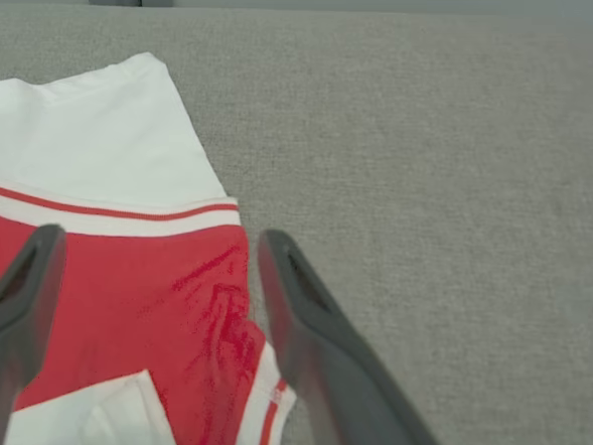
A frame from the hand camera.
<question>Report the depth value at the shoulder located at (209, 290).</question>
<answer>Roughly 20.9 centimetres.</answer>
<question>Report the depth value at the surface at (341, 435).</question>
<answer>Roughly 7.3 centimetres.</answer>
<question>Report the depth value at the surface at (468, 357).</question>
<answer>Roughly 22.3 centimetres.</answer>
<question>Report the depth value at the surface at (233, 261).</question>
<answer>Roughly 21.8 centimetres.</answer>
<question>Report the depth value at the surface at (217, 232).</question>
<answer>Roughly 22.5 centimetres.</answer>
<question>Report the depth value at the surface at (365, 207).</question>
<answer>Roughly 24.9 centimetres.</answer>
